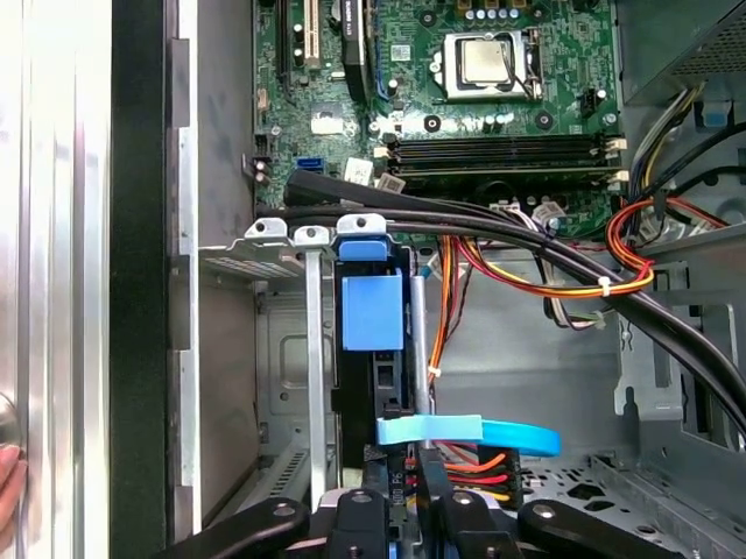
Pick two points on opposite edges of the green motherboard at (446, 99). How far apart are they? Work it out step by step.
Real span ≈ 24.5 cm
Opposite edges: (254, 104), (615, 95)
Span in pixels = √((615 − 254)² + (104 − 95)²) = 361 px
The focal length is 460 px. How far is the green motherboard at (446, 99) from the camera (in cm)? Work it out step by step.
Distance from the camera = focal length × real span / span in pixels = 460 × 24.5 / 361 = 31.2 cm
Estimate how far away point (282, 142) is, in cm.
31.0
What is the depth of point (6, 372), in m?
0.323
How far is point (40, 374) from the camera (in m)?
0.323
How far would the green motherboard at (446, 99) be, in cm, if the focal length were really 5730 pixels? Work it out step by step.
Distance from the camera = focal length × real span / span in pixels = 5730 × 24.5 / 361 = 388.9 cm
